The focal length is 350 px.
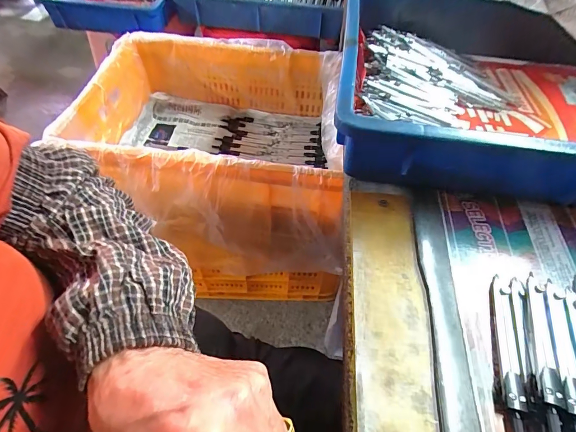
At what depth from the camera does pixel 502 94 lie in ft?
1.32

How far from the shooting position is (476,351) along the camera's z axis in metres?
0.24

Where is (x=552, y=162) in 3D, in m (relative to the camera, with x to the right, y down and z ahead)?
(0.208, -0.042, 0.272)

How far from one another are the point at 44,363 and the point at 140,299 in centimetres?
7.4

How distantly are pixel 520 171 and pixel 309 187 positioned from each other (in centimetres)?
28.8

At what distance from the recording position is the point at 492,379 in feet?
0.76

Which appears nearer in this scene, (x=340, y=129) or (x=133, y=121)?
(x=340, y=129)

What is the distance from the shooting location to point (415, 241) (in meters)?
0.29

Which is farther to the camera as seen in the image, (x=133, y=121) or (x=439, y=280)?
(x=133, y=121)

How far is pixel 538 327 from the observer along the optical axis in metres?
0.24

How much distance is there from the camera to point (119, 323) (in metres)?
0.19

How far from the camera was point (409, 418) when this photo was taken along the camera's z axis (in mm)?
214

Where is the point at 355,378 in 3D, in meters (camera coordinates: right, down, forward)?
(0.044, 0.107, 0.228)

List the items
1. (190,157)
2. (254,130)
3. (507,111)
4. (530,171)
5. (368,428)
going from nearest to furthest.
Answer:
(368,428)
(530,171)
(507,111)
(190,157)
(254,130)

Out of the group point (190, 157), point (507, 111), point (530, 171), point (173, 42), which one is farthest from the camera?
point (173, 42)

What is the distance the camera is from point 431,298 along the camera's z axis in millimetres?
264

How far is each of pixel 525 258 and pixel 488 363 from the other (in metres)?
0.10

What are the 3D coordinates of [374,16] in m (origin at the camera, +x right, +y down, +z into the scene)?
(0.115, -0.265, 0.459)

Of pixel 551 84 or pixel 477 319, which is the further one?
pixel 551 84

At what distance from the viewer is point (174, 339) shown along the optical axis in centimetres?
19.6

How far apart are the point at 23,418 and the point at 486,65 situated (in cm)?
56.9

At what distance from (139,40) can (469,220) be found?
722 millimetres

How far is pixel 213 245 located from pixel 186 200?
0.449ft
